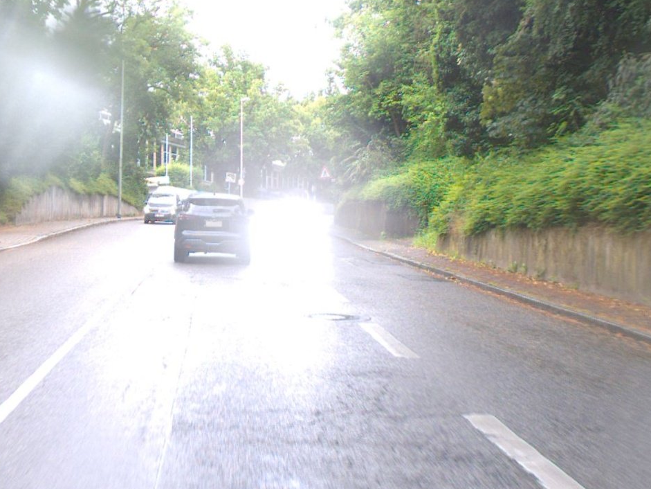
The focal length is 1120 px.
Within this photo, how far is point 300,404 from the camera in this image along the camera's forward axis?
28.3 feet

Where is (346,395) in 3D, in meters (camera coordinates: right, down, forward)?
(0.16, 1.15, 9.03)

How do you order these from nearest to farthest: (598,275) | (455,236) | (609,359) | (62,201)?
1. (609,359)
2. (598,275)
3. (455,236)
4. (62,201)

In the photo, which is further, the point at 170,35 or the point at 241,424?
the point at 170,35

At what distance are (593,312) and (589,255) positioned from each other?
366 cm

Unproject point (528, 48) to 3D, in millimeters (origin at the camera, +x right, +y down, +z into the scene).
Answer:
(4465, -4095, 24779)

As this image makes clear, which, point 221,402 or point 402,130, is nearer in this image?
point 221,402

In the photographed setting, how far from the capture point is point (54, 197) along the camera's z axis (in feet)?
176

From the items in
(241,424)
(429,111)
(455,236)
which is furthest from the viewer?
(429,111)

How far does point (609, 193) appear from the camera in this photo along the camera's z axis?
17923 mm

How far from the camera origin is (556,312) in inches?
678

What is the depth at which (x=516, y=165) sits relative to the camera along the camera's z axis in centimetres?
2475

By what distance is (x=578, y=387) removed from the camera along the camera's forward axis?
995 centimetres

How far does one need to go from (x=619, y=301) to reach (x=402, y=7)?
33104mm

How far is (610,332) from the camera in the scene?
14.3 metres

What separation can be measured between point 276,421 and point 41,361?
359 cm

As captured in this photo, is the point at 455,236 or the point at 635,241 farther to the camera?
the point at 455,236

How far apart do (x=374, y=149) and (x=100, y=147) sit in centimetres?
3085

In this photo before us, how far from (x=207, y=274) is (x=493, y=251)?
7310mm

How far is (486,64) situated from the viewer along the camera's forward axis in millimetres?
28355

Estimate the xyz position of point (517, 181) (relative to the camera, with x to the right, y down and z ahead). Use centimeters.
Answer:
(400, -128, 2372)

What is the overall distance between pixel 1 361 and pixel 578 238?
1227cm

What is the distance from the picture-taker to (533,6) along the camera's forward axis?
21508 mm
